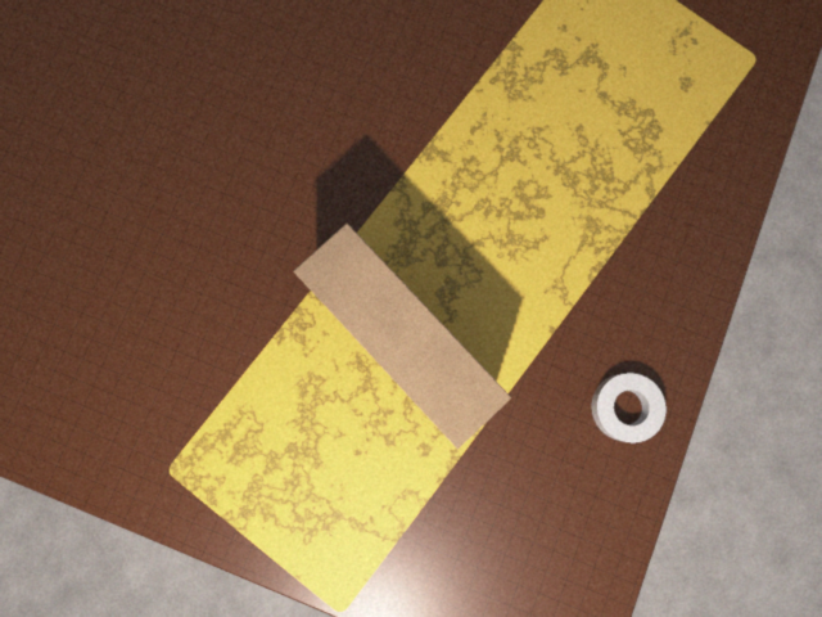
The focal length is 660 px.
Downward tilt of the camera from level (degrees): 82°
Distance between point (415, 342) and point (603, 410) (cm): 20.4 cm
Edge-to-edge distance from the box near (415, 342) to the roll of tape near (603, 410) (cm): 9.2 cm
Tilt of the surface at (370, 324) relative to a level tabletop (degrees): 0°
